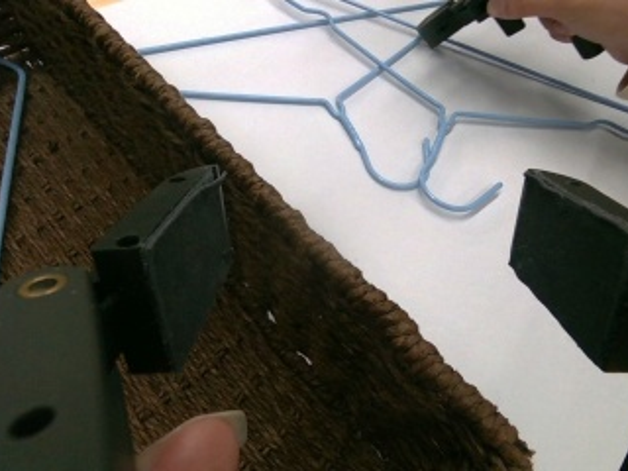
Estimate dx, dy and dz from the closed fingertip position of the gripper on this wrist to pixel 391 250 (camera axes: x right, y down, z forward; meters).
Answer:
(0.038, 0.014, 0.169)

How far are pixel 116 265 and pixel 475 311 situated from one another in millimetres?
231

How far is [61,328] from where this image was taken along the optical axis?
6.6 cm

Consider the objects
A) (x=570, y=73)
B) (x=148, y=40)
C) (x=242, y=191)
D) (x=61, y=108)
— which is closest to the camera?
(x=242, y=191)

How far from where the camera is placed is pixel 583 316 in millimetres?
83

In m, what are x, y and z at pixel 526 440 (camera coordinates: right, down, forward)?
(0.115, 0.111, 0.220)

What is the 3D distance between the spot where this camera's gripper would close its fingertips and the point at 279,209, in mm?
41

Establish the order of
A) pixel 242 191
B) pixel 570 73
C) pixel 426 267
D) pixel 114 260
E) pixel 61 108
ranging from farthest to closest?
pixel 570 73 > pixel 61 108 > pixel 426 267 > pixel 242 191 > pixel 114 260

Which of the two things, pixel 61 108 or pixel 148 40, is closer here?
pixel 61 108

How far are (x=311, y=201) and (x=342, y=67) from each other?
0.480ft

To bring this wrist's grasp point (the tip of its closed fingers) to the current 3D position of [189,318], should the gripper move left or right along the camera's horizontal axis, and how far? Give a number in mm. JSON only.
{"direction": "left", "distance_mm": 39}

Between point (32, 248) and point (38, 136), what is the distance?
85mm

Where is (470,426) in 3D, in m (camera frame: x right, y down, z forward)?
(0.042, 0.052, 0.112)

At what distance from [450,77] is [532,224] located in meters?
0.318

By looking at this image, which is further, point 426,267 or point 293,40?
point 293,40

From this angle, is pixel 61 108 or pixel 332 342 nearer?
pixel 332 342

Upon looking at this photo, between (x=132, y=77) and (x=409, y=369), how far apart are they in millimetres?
151

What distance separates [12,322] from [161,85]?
0.392 ft

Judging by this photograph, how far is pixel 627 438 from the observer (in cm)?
22.5

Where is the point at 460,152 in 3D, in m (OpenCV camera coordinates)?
(0.116, -0.066, 0.330)

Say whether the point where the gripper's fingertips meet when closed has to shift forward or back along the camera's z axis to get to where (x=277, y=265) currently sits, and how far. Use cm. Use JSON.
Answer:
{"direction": "forward", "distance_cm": 6.0}

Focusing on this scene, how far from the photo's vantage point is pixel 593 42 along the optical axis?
311 millimetres

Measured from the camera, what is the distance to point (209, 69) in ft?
1.145

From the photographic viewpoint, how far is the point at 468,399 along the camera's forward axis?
0.112 m

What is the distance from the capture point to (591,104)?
37.9cm

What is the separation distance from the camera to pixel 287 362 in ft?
0.743

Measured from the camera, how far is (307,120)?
1.084 ft
